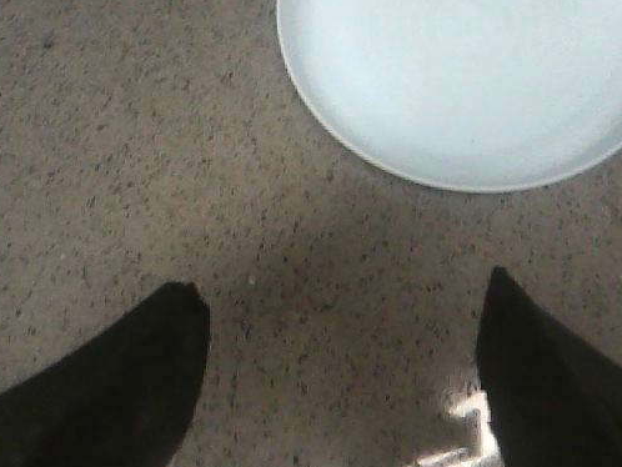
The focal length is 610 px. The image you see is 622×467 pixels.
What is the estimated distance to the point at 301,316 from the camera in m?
0.269

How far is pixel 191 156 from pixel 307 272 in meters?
0.078

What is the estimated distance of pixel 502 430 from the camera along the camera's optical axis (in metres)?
0.107

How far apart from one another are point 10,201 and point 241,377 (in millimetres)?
136

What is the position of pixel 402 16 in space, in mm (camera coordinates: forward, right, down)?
(290, 45, -105)

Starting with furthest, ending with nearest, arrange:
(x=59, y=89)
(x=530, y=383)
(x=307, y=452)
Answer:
1. (x=59, y=89)
2. (x=307, y=452)
3. (x=530, y=383)

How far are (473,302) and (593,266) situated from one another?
0.054 meters

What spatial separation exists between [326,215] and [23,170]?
5.71 inches

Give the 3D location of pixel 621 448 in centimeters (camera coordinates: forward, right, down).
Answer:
(7.2, 3.6, 2.5)

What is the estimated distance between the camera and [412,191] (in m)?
0.276

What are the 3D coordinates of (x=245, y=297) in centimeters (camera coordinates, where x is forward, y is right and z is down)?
(27.4, -2.9, 2.8)

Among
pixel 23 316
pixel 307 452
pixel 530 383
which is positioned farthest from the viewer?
pixel 23 316

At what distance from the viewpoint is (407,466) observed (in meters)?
0.253

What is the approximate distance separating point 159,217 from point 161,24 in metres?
0.100

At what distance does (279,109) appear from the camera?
0.954 feet

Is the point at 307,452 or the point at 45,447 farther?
the point at 307,452

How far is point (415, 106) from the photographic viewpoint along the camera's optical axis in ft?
0.920

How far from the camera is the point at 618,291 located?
259mm

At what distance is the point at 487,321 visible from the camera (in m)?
0.117

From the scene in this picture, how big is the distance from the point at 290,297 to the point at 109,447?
18.7cm

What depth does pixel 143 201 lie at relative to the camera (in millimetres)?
288

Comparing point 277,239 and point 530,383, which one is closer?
point 530,383

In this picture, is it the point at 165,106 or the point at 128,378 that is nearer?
the point at 128,378
